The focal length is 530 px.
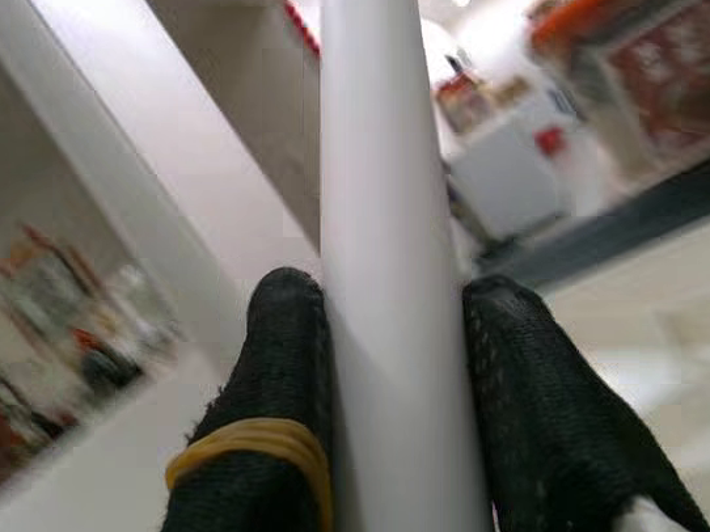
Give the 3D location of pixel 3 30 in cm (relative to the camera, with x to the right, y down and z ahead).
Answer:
(-57.0, -38.1, 84.9)

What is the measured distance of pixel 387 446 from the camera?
2.85 inches

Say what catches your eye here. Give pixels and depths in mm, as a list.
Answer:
- leg (397,292): 82 mm

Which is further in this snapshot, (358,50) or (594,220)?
(594,220)

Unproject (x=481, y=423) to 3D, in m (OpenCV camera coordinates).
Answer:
(0.018, 0.023, 0.077)

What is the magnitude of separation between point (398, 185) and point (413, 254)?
14 millimetres

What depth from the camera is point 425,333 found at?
80 mm

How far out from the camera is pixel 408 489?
0.070 metres

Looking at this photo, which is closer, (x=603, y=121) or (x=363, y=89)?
(x=363, y=89)

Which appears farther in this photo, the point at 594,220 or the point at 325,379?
the point at 594,220

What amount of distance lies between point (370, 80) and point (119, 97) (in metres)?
0.906

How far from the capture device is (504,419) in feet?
0.217

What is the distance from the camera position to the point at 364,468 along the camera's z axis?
7.2 centimetres

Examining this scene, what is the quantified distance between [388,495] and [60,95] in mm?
980

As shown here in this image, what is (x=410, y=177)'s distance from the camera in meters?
0.093

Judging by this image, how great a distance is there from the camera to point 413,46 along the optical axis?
0.107 m

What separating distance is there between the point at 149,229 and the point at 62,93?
25.9 cm

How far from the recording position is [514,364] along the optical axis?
0.220ft
